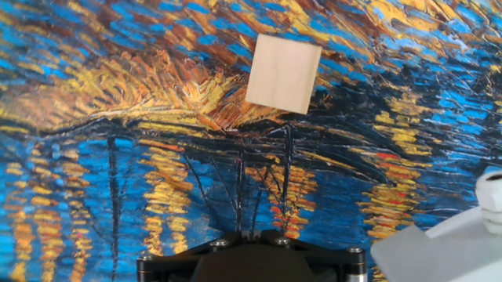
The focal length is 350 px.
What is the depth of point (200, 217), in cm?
41.0
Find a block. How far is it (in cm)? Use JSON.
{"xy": [286, 58], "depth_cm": 32.7}
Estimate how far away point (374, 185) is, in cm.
40.0
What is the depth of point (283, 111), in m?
0.393
